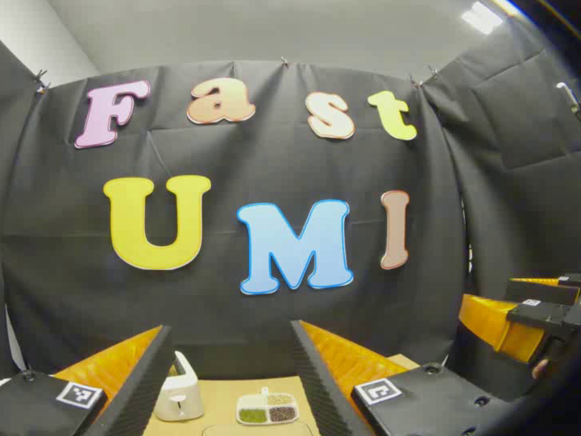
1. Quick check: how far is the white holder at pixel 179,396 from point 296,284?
52.8 centimeters
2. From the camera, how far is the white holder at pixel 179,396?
42.9 centimeters
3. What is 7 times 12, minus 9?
7 times 12 is 84, and taking away 9 leaves 75.
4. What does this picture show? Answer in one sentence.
It shows a gripper's black and orange fingers in front of a table with a white object and a small divided tray, with colourful letters reading "Fast UMI" on a black cloth behind.
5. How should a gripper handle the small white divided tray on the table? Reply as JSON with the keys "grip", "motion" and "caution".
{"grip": "hold it gently by the outer rim", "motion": "lift slowly and keep it level", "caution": "avoid tilting it, so the contents don't spill or mix"}
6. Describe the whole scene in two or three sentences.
A black cloth backdrop hangs across the view, with large colourful letters on it spelling "Fast UMI". In front of it is a light tan tabletop holding a white object and a small white tray with sections of green and brownish contents. Black and orange gripper fingers with square black-and-white markers reach in from the bottom, and another similar orange and black device is at the right.
